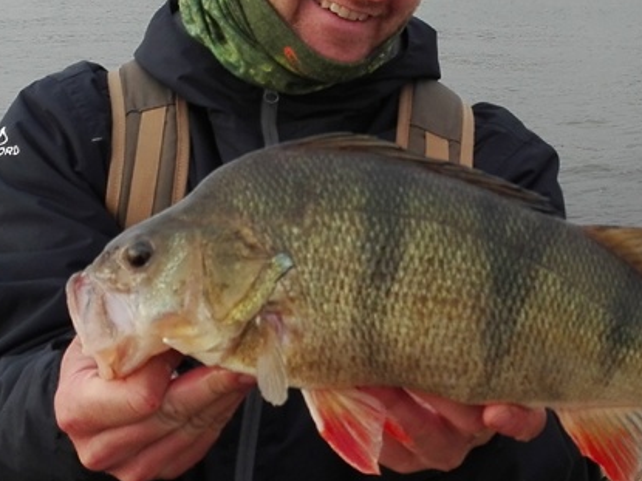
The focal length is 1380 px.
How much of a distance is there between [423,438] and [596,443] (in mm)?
348

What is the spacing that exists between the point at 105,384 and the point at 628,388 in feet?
3.00

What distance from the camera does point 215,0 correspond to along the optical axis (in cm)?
280

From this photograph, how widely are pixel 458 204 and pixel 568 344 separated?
304 millimetres

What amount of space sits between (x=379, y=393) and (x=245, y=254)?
0.32 metres

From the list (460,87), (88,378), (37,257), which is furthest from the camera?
(460,87)

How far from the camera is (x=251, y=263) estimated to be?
2.16 metres

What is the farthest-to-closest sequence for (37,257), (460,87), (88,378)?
1. (460,87)
2. (37,257)
3. (88,378)

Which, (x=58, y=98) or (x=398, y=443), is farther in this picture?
(x=58, y=98)

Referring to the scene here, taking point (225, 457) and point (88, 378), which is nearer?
point (88, 378)

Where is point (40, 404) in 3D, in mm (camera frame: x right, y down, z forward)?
(-465, 271, 2348)

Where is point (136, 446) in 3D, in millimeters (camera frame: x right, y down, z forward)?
(-288, 322, 2209)

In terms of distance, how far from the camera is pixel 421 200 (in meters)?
2.28

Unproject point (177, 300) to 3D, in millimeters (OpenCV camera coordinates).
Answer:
(-215, 90, 2102)

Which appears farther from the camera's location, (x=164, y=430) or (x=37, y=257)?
(x=37, y=257)

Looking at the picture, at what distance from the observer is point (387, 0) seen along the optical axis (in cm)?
265

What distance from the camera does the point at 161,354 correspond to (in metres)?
2.15

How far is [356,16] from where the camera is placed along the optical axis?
2688 mm

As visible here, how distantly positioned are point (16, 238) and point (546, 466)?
108cm

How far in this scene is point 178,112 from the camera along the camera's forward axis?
2.80 meters

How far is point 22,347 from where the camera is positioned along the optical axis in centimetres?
258

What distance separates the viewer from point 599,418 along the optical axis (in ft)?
8.05

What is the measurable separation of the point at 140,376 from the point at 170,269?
168mm
